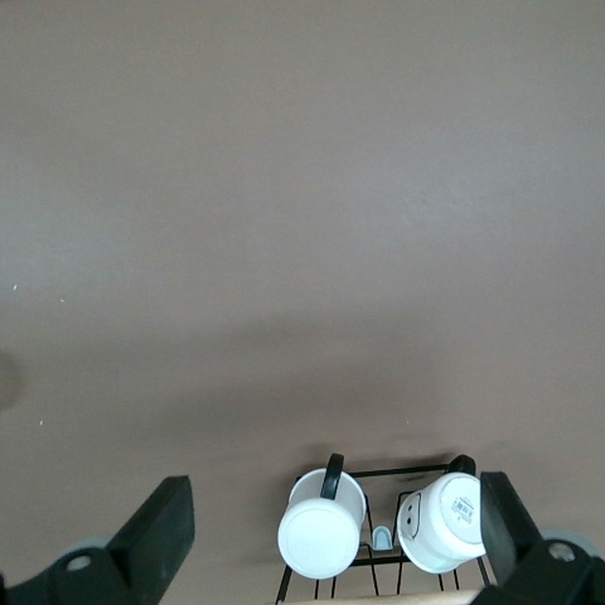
What's the depth to the cup at (320, 526)? Use a full sentence.
Answer: The camera depth at the cup at (320, 526) is 20.1 inches.
What would you say the width of the cup at (320, 526) is? Use a full sentence.
Answer: From the image, the width of the cup at (320, 526) is estimated at 3.2 inches.
